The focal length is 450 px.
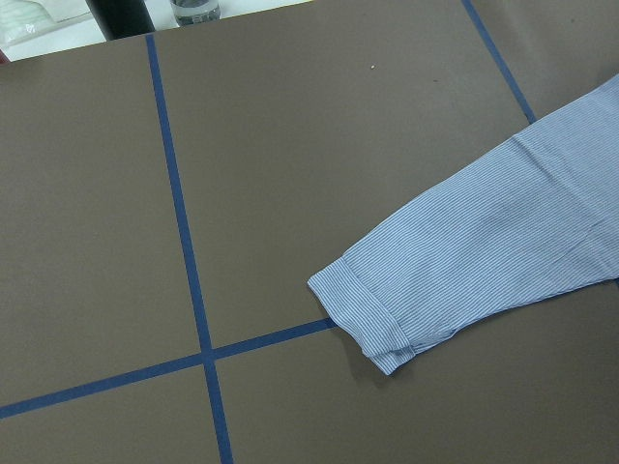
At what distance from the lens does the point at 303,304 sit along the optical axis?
16.81 inches

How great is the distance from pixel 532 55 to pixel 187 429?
55.9cm

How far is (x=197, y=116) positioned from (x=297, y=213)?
0.164m

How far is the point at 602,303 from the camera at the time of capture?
0.429 meters

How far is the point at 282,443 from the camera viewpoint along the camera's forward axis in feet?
1.253

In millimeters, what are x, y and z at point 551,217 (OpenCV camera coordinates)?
(248, -18, 461)

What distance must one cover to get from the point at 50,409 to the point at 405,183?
1.300 feet

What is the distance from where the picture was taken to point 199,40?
1.794 feet

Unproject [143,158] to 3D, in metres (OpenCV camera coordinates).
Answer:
(-0.179, -0.083, 0.485)

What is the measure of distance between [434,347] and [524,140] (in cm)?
25.4

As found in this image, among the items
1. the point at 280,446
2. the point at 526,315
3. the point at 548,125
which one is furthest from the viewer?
the point at 548,125

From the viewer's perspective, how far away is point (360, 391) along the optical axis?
398 mm

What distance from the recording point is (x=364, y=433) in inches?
15.17

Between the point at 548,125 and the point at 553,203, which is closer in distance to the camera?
the point at 553,203

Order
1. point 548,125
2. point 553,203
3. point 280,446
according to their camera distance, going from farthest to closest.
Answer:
point 548,125 → point 553,203 → point 280,446

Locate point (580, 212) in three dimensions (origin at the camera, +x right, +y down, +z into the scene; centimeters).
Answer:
(27.9, -2.3, 46.3)

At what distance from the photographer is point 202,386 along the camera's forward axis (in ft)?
1.307

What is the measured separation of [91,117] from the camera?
50.3 centimetres

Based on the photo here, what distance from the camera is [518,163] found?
484 mm

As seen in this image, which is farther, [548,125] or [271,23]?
[271,23]

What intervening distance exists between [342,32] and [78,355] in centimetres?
46.1

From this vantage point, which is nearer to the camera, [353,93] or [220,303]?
[220,303]

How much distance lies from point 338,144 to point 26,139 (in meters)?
0.342
